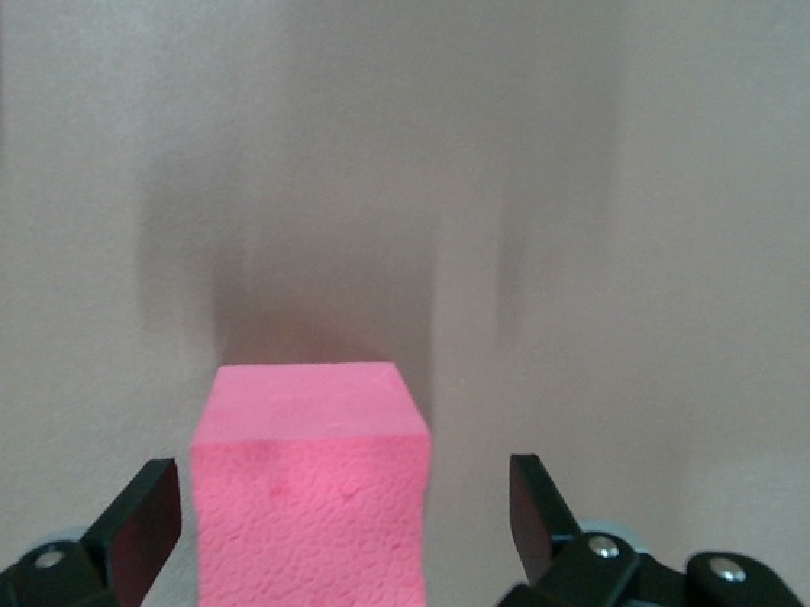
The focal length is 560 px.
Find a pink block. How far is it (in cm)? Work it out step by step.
Location: (312, 454)
Endpoints: (193, 485), (425, 485)
Size in pixels = 425 − 193 = 232 px
Physical size ≈ 5.6 cm
Distance = focal length × physical size ÷ size in pixels = 560 × 5.6 ÷ 232 = 13.5 cm
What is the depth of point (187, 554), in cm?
19.2
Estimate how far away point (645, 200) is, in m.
0.206
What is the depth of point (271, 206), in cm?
18.4
